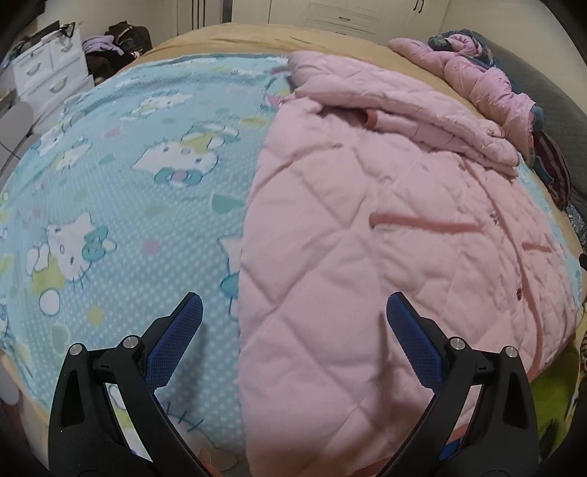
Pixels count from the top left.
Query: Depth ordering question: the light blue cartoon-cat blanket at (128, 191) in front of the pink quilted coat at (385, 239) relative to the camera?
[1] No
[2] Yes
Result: 1
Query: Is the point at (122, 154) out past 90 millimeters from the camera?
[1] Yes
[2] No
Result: 1
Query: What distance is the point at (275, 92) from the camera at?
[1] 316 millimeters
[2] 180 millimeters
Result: 1
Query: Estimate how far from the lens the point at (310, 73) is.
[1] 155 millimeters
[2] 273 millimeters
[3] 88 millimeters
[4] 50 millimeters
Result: 2
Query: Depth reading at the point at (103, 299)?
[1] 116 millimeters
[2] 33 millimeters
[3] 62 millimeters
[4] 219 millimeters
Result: 1
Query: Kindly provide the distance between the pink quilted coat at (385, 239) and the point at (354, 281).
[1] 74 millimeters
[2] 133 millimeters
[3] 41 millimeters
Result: 3
